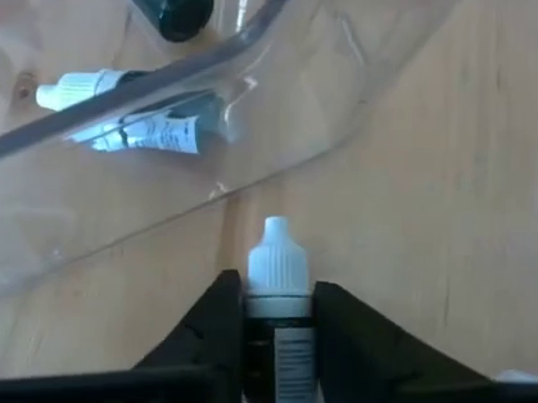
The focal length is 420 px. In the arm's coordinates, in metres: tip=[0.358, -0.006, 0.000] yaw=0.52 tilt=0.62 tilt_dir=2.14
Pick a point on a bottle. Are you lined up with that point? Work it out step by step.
Bottle: at (277, 361)
Going straight down, the gripper lands at: (288, 295)
Error right in the image ≈ -0.004 m
Error up in the image ≈ -0.016 m
Image right, in the arm's axes = (cos(yaw), sin(yaw)) = (cos(0.52), sin(0.52)) = (0.868, 0.497)
Image up, in the arm's axes = (-sin(yaw), cos(yaw)) = (-0.497, 0.868)
Move = error right · image right + error up · image up = -0.004 · (0.868, 0.497) + (-0.016) · (-0.497, 0.868) = (0.004, -0.016) m
Goal = tip + move = (0.358, -0.006) + (0.004, -0.016) = (0.362, -0.022) m
Length of the move = √(0.004² + (-0.016)²) = 0.016 m
Lined up (within 0.02 m)? 0.016 < 0.02, so yes
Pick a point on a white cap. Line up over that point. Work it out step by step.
White cap: at (277, 267)
Going straight down, the gripper lands at: (288, 295)
Error right in the image ≈ -0.003 m
Error up in the image ≈ 0.004 m
Image right, in the arm's axes = (cos(yaw), sin(yaw)) = (cos(0.52), sin(0.52)) = (0.868, 0.497)
Image up, in the arm's axes = (-sin(yaw), cos(yaw)) = (-0.497, 0.868)
Move = error right · image right + error up · image up = -0.003 · (0.868, 0.497) + 0.004 · (-0.497, 0.868) = (-0.005, 0.002) m
Goal = tip + move = (0.358, -0.006) + (-0.005, 0.002) = (0.353, -0.004) m
Length of the move = √((-0.005)² + 0.002²) = 0.005 m
Lined up before the move (within 0.02 m)? 0.005 < 0.02, so yes
